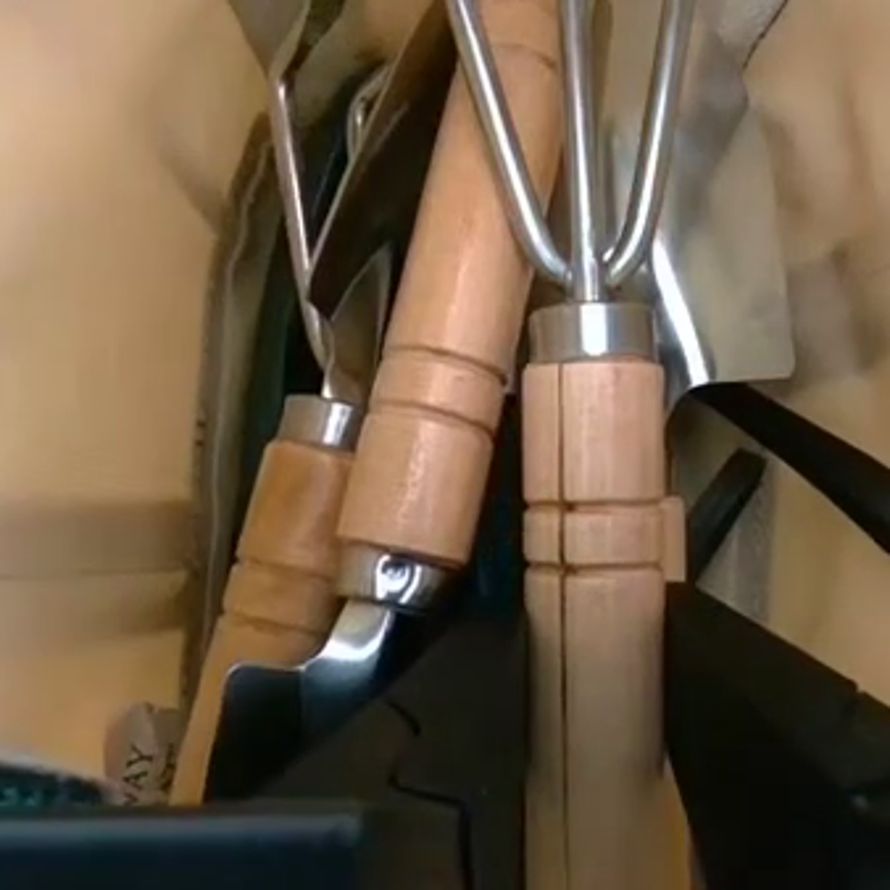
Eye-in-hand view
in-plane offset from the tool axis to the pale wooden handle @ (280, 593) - Left: 36 millimetres; up: 7 millimetres.
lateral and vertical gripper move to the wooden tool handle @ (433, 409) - Left: 18 millimetres; up: 27 millimetres.
